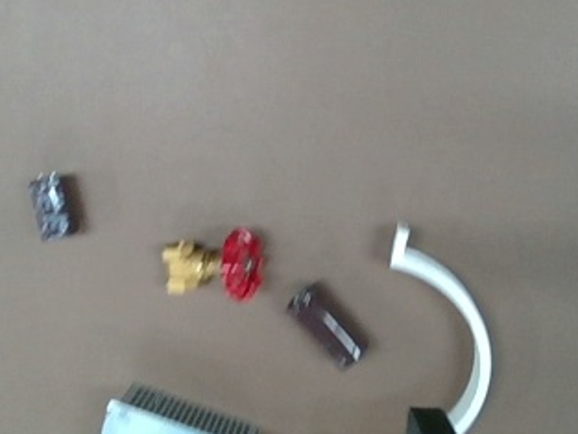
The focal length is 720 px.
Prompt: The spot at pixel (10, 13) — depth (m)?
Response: 0.530 m

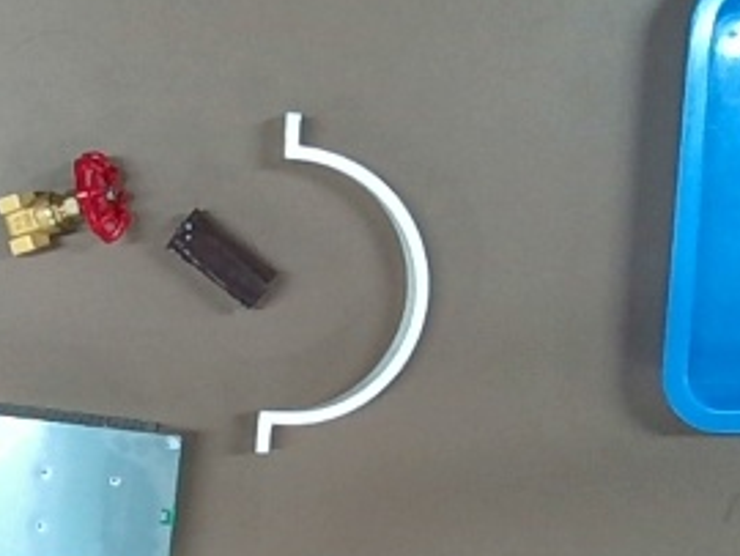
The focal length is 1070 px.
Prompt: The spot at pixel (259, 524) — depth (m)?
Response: 0.652 m

